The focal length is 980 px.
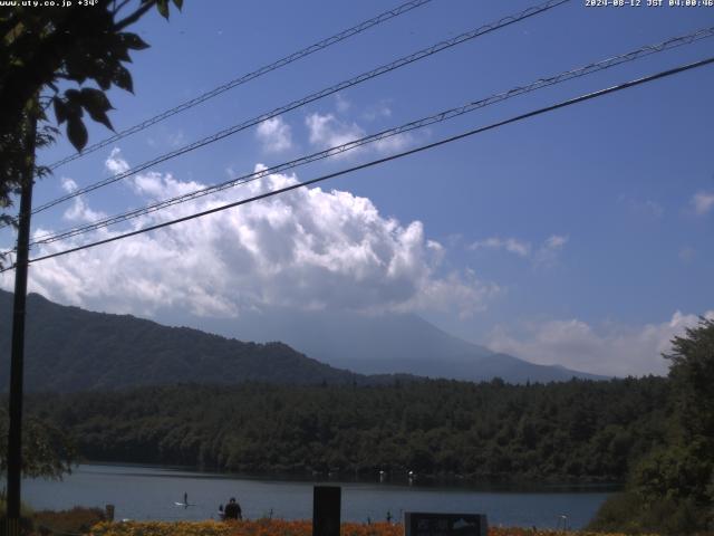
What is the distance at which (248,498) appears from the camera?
5859 centimetres

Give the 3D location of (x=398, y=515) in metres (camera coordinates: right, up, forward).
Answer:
(1.93, -11.41, 45.31)

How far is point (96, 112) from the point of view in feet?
16.5

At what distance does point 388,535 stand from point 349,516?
25320mm

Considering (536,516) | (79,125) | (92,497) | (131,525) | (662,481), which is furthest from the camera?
(92,497)

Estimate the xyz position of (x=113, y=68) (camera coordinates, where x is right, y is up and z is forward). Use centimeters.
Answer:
(-128, 104, 514)

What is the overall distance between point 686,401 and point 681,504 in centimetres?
374

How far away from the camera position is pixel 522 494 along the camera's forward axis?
7031 centimetres

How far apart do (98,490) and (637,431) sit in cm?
4127

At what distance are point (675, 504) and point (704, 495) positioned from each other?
2.80 ft

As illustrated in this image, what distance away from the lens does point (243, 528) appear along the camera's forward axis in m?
18.0

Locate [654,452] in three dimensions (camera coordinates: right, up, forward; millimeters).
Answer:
(8840, -5490, 29188)

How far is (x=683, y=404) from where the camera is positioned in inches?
1123

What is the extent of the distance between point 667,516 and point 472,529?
16177 mm

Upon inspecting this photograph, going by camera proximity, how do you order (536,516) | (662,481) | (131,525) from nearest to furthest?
(131,525) → (662,481) → (536,516)

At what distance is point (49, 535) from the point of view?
20422 millimetres

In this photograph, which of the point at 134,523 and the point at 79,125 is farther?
the point at 134,523

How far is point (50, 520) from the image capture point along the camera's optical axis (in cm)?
2469

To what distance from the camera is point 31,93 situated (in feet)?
16.2

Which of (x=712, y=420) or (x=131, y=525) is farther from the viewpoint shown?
(x=712, y=420)

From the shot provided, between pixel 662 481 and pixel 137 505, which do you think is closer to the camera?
pixel 662 481

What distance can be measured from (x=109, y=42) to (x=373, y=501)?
168ft

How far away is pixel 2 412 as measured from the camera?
26031 mm
